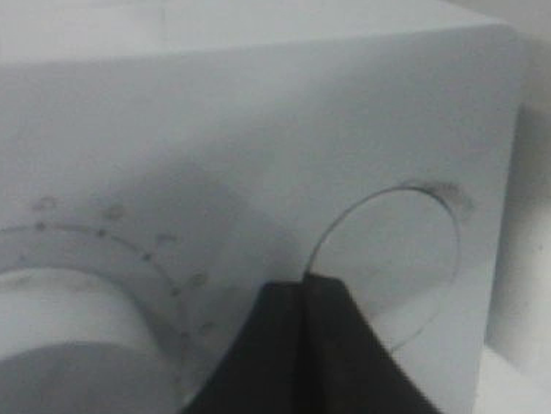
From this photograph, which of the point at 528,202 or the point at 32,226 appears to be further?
the point at 528,202

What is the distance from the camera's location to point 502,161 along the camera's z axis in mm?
138

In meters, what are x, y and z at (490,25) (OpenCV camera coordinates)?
(0.038, -0.032, 0.125)

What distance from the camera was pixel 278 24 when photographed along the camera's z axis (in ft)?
0.392

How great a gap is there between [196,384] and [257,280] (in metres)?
0.019

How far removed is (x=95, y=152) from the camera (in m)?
0.100

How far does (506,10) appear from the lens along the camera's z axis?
0.509 feet

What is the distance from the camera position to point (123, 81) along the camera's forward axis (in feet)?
0.321

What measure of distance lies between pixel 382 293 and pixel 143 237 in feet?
0.162

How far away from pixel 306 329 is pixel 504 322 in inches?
3.53

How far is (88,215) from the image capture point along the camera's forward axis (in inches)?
4.05

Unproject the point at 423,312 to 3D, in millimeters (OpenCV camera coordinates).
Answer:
(29, 20, 144)

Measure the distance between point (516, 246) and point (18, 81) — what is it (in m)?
0.117

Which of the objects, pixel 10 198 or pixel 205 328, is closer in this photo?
pixel 10 198

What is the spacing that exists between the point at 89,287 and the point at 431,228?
6.5 cm

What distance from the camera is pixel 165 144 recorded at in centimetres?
10.4

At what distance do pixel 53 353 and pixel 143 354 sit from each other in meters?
0.012

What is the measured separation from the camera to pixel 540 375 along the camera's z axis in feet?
0.551

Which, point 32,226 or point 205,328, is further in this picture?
point 205,328

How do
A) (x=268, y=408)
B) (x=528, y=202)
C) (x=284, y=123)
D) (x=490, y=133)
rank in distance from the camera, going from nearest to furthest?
1. (x=268, y=408)
2. (x=284, y=123)
3. (x=490, y=133)
4. (x=528, y=202)

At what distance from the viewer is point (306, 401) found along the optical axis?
0.103 metres

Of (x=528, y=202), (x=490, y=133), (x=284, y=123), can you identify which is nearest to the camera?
(x=284, y=123)

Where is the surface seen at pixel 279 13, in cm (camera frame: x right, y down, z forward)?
(0.1, -3.4, 12.7)
